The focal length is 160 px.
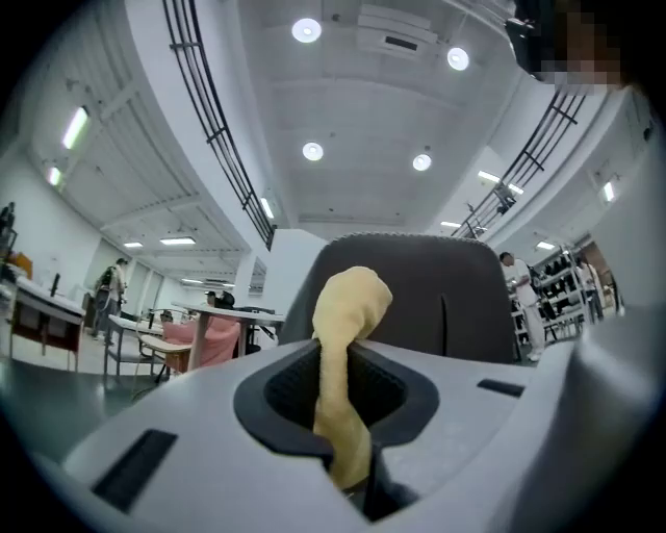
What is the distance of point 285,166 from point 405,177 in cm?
440.1

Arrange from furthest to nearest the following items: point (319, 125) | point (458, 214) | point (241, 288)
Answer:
point (458, 214)
point (319, 125)
point (241, 288)

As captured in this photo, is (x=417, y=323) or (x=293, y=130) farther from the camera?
(x=293, y=130)

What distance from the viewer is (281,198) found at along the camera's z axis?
512.8 centimetres

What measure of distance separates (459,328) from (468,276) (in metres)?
0.07

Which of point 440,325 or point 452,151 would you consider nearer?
point 440,325

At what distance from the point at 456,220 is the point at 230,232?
28.681 feet

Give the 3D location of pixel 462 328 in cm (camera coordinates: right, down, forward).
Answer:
(17.0, 8.3, 16.0)

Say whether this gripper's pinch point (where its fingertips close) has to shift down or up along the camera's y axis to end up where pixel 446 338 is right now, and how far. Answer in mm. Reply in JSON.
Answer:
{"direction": "down", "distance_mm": 39}

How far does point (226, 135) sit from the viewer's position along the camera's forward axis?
202.9cm

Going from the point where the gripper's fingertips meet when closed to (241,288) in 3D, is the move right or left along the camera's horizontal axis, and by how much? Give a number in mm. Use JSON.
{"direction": "left", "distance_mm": 1787}

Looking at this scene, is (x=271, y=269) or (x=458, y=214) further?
(x=458, y=214)

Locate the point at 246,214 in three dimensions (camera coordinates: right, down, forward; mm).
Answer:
(-1676, -975, 2802)

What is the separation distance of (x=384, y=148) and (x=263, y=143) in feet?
11.90

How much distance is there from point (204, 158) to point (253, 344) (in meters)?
2.71

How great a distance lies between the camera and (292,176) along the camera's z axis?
535.2 centimetres

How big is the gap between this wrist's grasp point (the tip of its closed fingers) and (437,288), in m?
0.14

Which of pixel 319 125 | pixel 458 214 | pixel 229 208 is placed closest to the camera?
pixel 229 208

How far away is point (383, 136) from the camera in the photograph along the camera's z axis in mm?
3873

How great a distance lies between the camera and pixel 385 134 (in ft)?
12.47

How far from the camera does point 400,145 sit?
159.13 inches

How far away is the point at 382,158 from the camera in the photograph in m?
4.59

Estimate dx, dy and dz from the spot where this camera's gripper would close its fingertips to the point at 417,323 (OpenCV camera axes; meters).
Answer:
(0.093, 0.016, 0.054)

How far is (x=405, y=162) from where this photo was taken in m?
4.58

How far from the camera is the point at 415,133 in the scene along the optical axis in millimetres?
3572

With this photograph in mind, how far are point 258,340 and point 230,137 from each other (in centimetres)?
357.7

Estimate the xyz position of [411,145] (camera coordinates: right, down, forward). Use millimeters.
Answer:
(2545, -3781, 3950)
